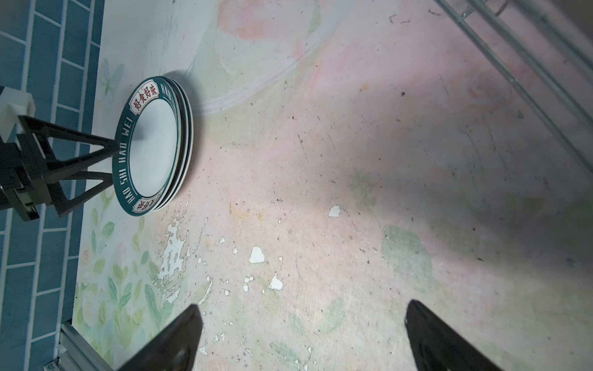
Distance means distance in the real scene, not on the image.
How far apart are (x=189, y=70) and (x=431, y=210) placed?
1.138 ft

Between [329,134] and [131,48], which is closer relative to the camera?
[329,134]

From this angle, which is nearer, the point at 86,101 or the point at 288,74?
the point at 288,74

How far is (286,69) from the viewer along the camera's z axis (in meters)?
0.223

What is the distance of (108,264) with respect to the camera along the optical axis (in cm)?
38.5

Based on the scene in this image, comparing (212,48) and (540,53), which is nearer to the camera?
(540,53)

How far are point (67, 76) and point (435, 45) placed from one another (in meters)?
0.691

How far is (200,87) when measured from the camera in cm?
28.8

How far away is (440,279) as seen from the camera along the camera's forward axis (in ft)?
0.496

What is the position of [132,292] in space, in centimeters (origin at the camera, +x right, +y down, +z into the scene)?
(-27.8, 15.1, 34.2)

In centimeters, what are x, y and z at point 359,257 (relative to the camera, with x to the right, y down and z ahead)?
(5.0, 5.1, 17.8)

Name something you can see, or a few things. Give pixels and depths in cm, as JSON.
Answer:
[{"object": "stacked plates", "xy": [153, 144], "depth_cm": 31.4}]

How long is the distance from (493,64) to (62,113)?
28.41 inches

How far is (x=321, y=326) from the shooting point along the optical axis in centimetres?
19.0

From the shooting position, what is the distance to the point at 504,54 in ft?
0.463

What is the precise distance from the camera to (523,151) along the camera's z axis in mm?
134

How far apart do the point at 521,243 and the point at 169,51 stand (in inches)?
18.25

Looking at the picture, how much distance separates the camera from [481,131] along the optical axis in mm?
145
